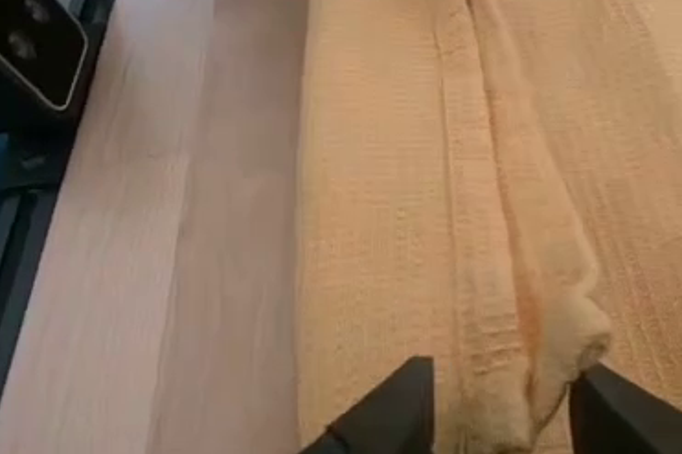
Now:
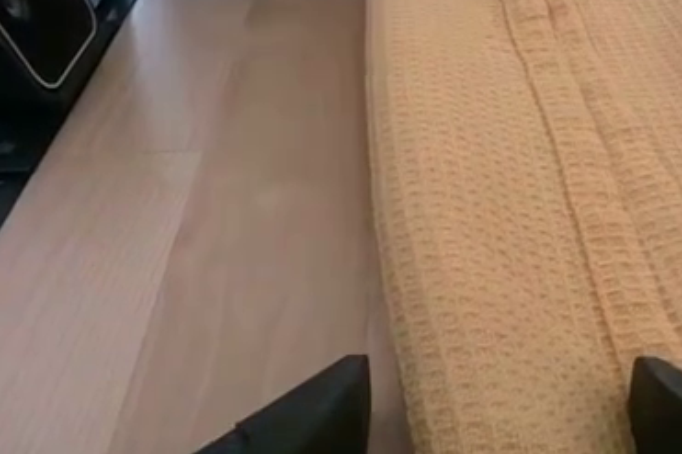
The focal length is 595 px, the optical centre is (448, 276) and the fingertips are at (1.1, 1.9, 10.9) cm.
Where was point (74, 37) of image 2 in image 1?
[71, 56]
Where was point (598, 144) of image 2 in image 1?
[491, 147]
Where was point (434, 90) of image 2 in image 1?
[357, 97]
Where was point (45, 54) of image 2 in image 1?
[52, 82]
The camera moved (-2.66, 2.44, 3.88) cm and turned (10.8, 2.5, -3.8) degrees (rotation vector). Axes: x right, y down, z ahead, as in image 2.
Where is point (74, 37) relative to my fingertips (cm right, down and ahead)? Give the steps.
Same point in image 1: (71, 56)
Lens distortion: small
With the camera's turn undone = (71, 56) rotated by (-10.8, -2.5, 3.8) degrees = (67, 148)
Disparity in y = 148 − 37 = 111 px
Pixels from centre = 148 − 276 = -128 px
Depth = (focal length × move down − pixels from centre × move ahead) ÷ disparity = (595 × 2.44 − (-128) × 3.88) ÷ 111 = (1451.8 − (-496.64)) ÷ 111 = 1948.44 ÷ 111 = 17.6 cm
Right of the camera ≈ -11.2 cm
Down from the camera ≈ -7.2 cm
From the fingertips = (right, down, depth) − fingertips = (-11.2, -7.2, 17.6) − (1.1, 1.9, 10.9) = (-12.3, -9.1, 6.7) cm
Between the fingers? no
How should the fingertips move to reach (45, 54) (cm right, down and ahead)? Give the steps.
Same point in image 1: (52, 82)
Lens distortion: small
With the camera's turn undone = (52, 82) rotated by (-10.8, -2.5, 3.8) degrees = (43, 171)
Disparity in y = 171 − 54 = 117 px
Pixels from centre = 171 − 276 = -105 px
Depth = (focal length × move down − pixels from centre × move ahead) ÷ disparity = (595 × 2.44 − (-105) × 3.88) ÷ 117 = (1451.8 − (-407.4)) ÷ 117 = 1859.2 ÷ 117 = 15.9 cm
Right of the camera = (x − centre x) × depth ÷ focal length = (45 − 448) × 15.9 ÷ 595 = -10.8 cm
Down from the camera = (y − centre y) × depth ÷ focal length = (54 − 276) × 15.9 ÷ 595 = -5.9 cm
From the fingertips = (right, down, depth) − fingertips = (-10.8, -5.9, 15.9) − (1.1, 1.9, 10.9) = (-11.9, -7.8, 5.0) cm
Between the fingers? no
